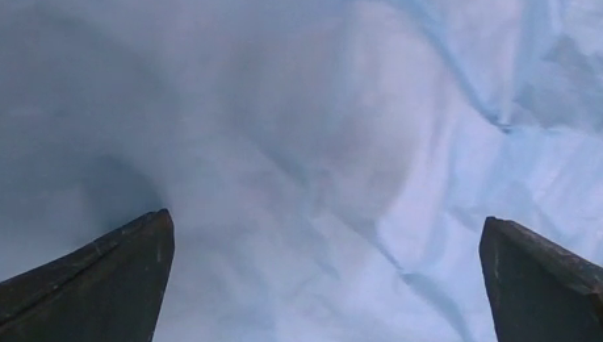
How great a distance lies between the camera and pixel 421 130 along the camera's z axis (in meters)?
0.179

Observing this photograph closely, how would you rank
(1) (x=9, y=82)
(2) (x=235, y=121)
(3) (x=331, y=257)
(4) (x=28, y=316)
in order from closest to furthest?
(4) (x=28, y=316), (1) (x=9, y=82), (2) (x=235, y=121), (3) (x=331, y=257)

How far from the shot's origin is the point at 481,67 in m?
0.181

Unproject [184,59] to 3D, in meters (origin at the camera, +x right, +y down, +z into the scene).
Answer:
(-0.029, -0.027, 0.140)

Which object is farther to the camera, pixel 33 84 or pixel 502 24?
pixel 502 24

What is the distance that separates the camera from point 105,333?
110mm

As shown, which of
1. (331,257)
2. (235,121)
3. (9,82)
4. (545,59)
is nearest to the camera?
(9,82)

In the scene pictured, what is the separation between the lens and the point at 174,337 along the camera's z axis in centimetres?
16.2

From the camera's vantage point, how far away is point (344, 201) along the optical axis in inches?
6.90

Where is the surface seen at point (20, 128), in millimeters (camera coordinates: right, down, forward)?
(-61, -9, 125)

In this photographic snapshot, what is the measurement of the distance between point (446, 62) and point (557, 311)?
0.098m

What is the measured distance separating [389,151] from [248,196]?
0.155 ft

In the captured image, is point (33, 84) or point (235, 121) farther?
point (235, 121)

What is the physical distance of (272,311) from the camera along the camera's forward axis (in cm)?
17.5

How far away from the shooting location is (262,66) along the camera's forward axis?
15.1 cm

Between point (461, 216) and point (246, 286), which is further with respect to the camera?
point (461, 216)

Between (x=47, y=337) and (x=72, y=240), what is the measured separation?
5.4 centimetres

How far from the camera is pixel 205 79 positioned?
14.4cm

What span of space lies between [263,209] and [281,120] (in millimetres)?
26

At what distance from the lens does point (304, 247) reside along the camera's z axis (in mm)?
174

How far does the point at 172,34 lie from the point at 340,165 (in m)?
0.062

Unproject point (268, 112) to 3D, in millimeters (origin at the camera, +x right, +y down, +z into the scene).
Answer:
(-9, -16, 155)

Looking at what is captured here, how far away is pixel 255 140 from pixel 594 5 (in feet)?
0.504
